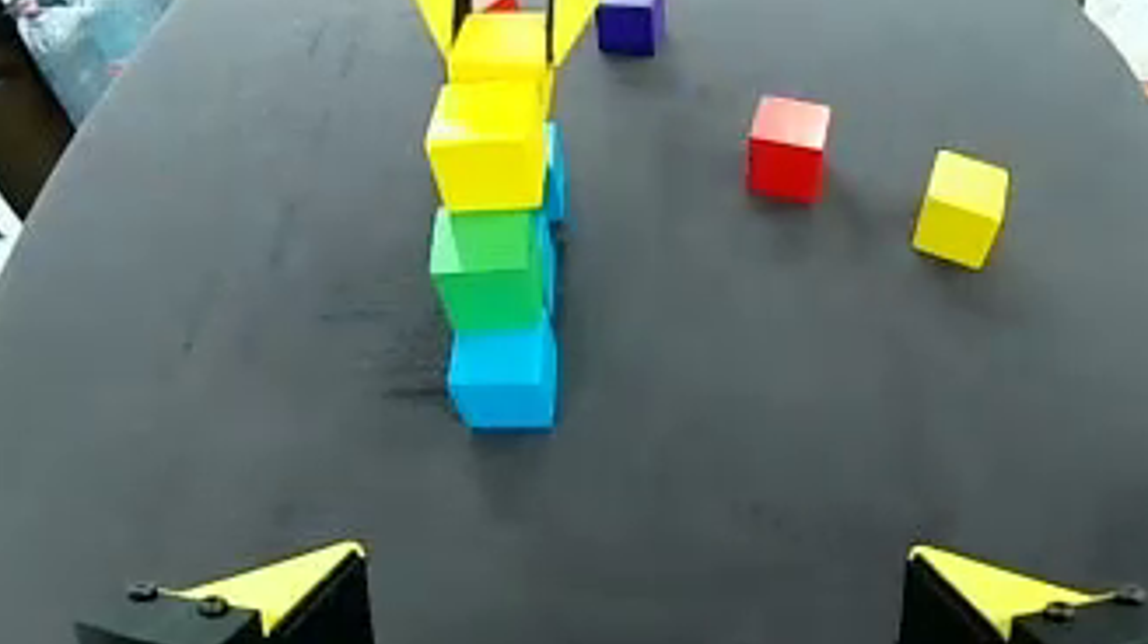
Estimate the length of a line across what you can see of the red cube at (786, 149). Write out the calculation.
True size ≈ 4.2 cm
Edges: (781, 196), (792, 99)
Size in pixels = √((792 - 781)² + (196 - 99)²) = 98 px
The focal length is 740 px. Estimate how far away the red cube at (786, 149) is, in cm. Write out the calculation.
Depth = focal length · true size / size in pixels = 740 · 4.2 / 98 = 31.7 cm
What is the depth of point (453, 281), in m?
0.220
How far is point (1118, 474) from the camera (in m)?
0.219
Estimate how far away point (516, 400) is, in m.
0.235
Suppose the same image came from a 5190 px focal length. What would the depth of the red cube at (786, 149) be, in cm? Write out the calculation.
Depth = focal length · true size / size in pixels = 5190 · 4.2 / 98 = 222.4 cm
